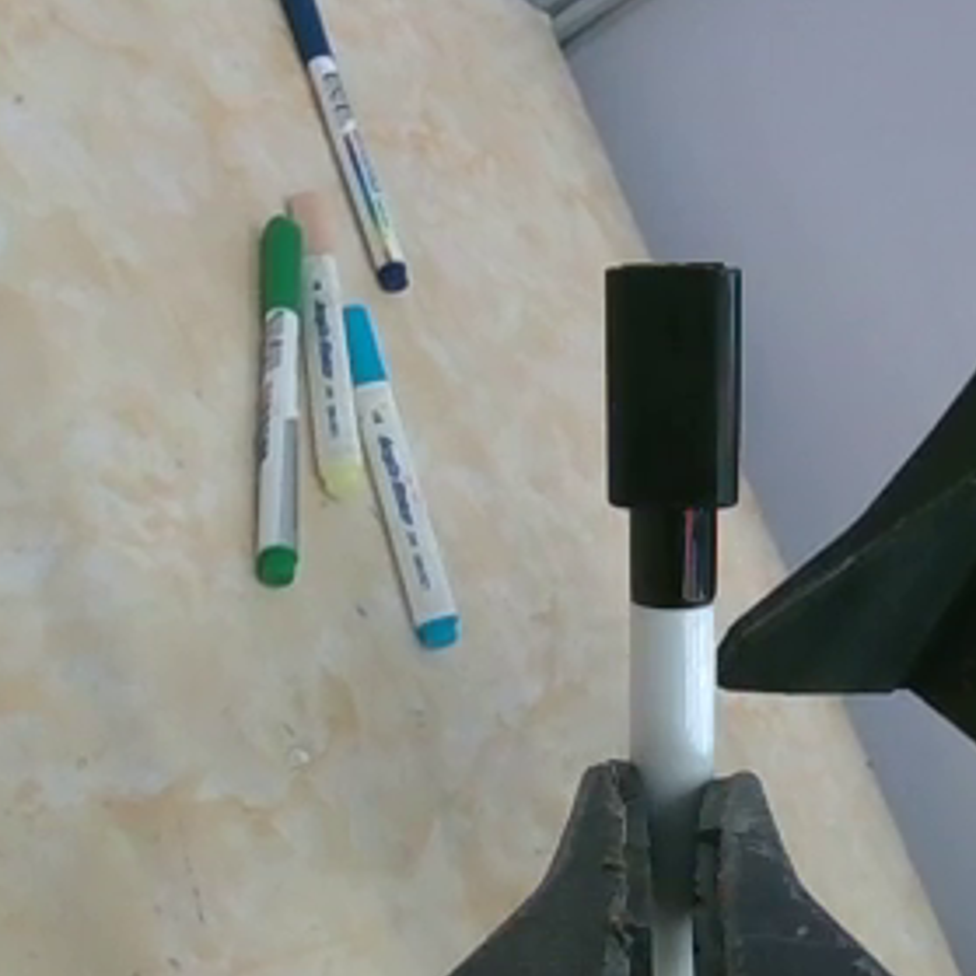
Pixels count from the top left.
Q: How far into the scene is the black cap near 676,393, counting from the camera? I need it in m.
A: The camera is 0.130 meters from the black cap near 676,393.
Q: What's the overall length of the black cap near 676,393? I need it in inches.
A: About 0.9 inches.
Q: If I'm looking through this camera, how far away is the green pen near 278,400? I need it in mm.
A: About 398 millimeters.
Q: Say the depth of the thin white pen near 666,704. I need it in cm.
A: Depth: 13.8 centimeters.
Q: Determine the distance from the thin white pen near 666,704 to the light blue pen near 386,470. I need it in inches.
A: roughly 12.5 inches
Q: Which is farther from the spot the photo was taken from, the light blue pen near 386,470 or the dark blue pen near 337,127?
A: Farther: the dark blue pen
